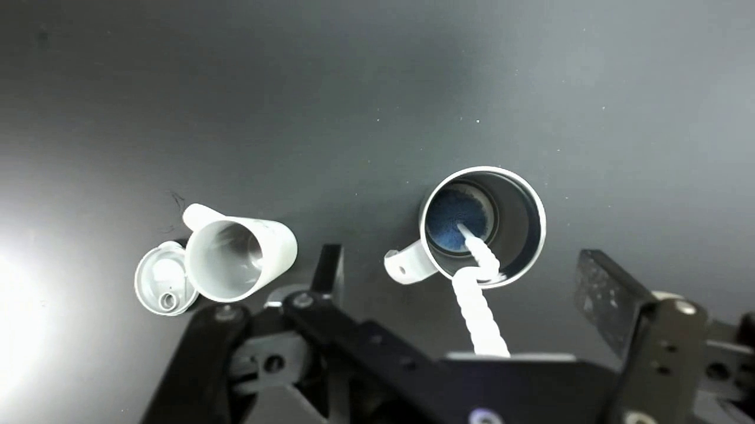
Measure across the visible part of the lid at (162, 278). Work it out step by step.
Physical size ≈ 9.1 cm
Opposite edges: (153, 249), (174, 316)
Size in pixels = √((174 - 153)² + (316 - 249)²) = 70 px
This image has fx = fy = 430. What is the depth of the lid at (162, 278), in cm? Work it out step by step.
Depth = focal length · physical size / size in pixels = 430 · 9.1 / 70 = 55.9 cm
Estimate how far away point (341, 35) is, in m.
0.539
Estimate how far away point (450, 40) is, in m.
0.525
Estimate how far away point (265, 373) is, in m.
0.114
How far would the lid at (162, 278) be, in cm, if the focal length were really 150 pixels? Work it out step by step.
Depth = focal length · physical size / size in pixels = 150 · 9.1 / 70 = 19.5 cm
